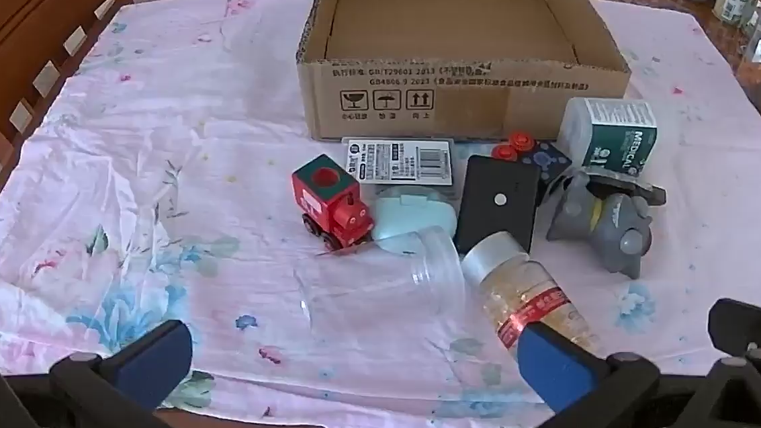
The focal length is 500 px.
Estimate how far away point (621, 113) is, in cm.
31.8
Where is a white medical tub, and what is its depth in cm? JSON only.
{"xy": [614, 136], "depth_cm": 31.7}
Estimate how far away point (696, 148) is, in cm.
37.8
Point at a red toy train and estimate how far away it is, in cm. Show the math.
Location: (332, 203)
Edges: (313, 160), (349, 248)
Apparent span = sqrt((349 - 313)^2 + (248 - 160)^2) = 95 px
Actual span ≈ 6.0 cm
Depth = focal length * actual span / apparent span = 500 * 6.0 / 95 = 31.6 cm
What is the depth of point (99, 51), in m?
0.509
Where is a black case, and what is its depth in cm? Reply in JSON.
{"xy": [500, 203], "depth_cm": 32.2}
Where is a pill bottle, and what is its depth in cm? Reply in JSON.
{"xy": [523, 287], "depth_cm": 26.1}
